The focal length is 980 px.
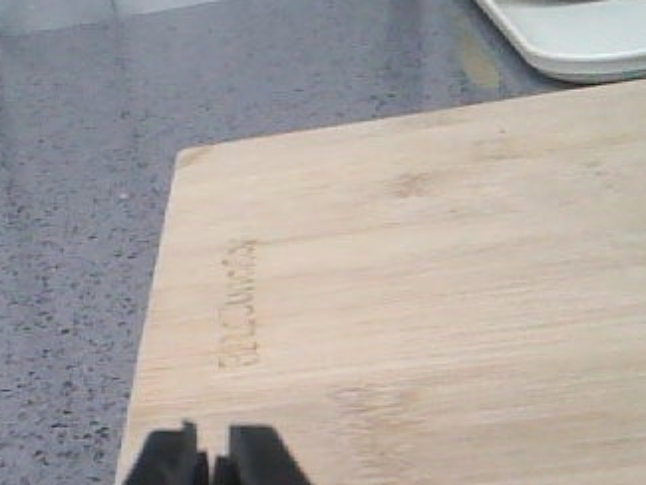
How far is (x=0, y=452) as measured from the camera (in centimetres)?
24.1

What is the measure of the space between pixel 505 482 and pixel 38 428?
0.402 ft

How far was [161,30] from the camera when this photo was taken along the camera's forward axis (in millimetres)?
608

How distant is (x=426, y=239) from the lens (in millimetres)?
282

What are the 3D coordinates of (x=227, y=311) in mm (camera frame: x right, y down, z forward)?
(-25, 18, 257)

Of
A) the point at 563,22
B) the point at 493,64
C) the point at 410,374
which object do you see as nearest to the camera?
the point at 410,374

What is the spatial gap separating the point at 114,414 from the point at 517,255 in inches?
4.50

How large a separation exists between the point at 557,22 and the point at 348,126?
0.18 m

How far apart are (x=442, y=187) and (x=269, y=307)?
8.2 cm

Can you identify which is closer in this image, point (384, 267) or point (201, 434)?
point (201, 434)

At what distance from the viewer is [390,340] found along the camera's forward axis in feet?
0.78

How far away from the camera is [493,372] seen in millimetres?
221

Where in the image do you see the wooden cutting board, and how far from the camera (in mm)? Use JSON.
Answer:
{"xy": [527, 366], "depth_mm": 222}

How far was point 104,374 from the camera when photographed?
267 mm

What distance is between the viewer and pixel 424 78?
0.46m

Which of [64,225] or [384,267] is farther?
[64,225]

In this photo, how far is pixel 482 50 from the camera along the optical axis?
482 millimetres

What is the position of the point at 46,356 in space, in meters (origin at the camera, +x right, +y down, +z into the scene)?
(-0.081, 0.033, 0.279)
